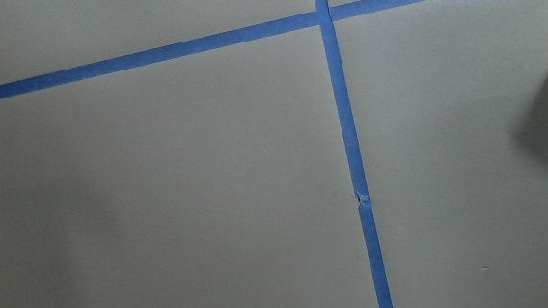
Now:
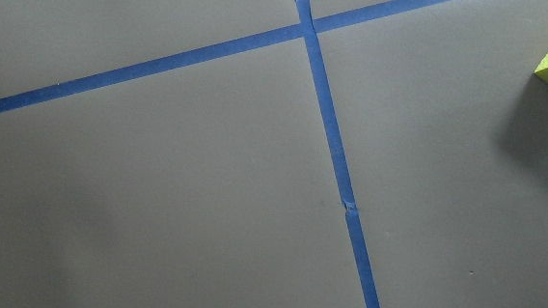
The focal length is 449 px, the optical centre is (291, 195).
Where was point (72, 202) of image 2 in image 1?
[81, 190]
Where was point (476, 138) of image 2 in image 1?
[493, 131]
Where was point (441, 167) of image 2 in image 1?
[457, 160]
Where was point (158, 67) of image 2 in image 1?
[170, 53]
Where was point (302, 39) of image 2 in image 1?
[318, 26]
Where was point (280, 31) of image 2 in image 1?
[295, 18]
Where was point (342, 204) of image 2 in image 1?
[355, 196]
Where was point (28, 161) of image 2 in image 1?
[36, 148]
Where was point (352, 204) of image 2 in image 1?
[366, 196]
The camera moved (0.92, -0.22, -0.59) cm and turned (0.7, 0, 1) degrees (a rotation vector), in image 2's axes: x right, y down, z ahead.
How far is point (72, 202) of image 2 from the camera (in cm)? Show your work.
Same point in image 1: (81, 190)
Lens distortion: small
With the camera's turn undone = (81, 190) rotated by (-0.7, 0, -1) degrees = (81, 199)
Parallax in x = 81 − 72 = 9 px, too small to triangulate
Depth by eye ≈ 33.6 cm
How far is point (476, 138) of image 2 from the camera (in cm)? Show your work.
Same point in image 1: (493, 131)
Lens distortion: small
With the camera's turn undone = (493, 131) rotated by (-0.7, 0, -1) degrees = (492, 133)
Parallax in x = 492 − 476 = 16 px
Pixels from centre = 492 − 291 = 201 px
Depth = (focal length × move right − pixels from centre × move ahead) / parallax = (449 × 0.92 − 201 × (-0.59)) / 16 = (413.08 − (-118.59)) / 16 = 531.67 / 16 = 33.2 cm
